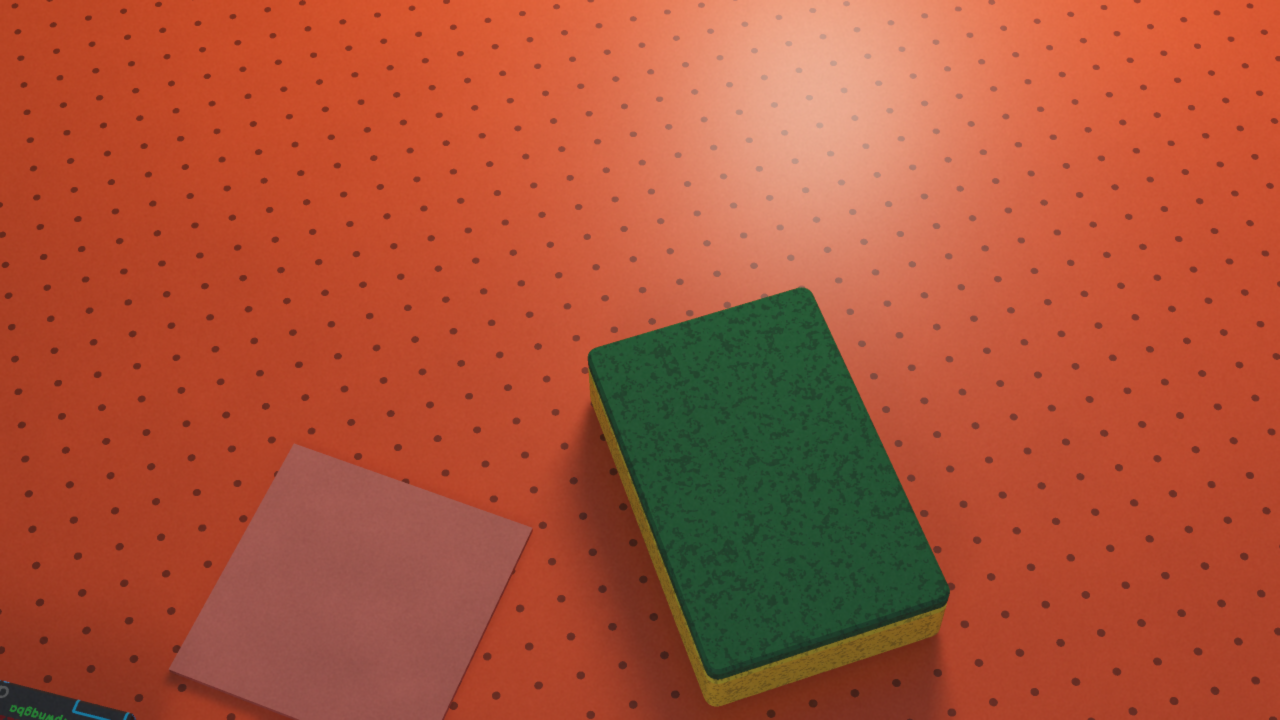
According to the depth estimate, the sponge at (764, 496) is 567 mm from the camera.
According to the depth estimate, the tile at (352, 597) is 579 mm from the camera.
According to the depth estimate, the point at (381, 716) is 560 mm from the camera.
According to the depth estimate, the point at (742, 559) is 557 mm from the camera.
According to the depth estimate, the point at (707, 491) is 568 mm from the camera.
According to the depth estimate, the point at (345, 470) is 601 mm from the camera.
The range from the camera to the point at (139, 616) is 579 mm.
